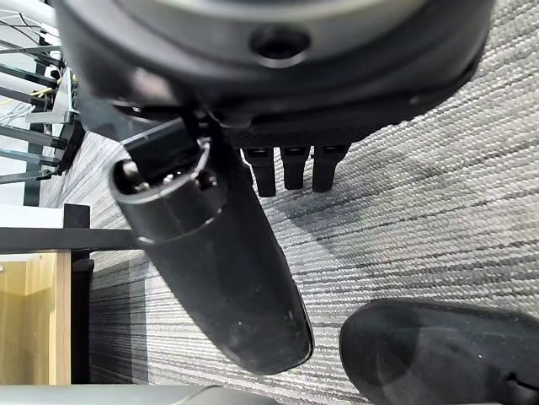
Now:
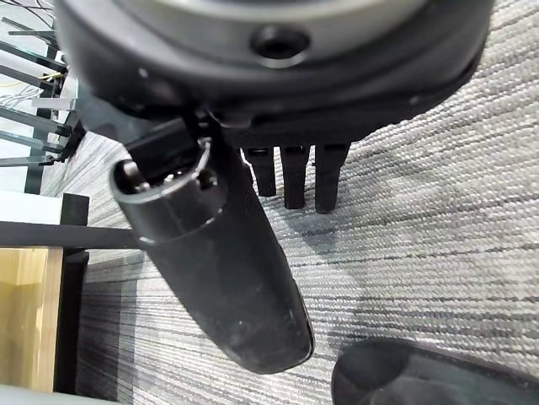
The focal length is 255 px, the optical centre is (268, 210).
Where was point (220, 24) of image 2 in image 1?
on the gripper
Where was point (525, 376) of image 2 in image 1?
[517, 314]
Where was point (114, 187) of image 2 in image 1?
on the gripper
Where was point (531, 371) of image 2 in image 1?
[522, 309]
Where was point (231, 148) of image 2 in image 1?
on the gripper
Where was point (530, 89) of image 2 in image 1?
[498, 53]
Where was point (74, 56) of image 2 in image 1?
on the gripper
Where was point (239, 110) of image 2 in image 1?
on the gripper
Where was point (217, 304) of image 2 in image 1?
on the gripper
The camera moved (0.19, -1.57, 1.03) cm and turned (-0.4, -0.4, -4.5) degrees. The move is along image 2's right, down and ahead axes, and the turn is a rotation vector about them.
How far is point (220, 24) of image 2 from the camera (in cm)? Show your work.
Same point in image 1: it moves with the camera, so can't triangulate
Depth by eye ≈ 4.1 cm
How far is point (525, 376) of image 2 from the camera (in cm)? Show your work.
Same point in image 1: (517, 314)
Lens distortion: too large to triangulate
Depth by eye ≈ 11.4 cm
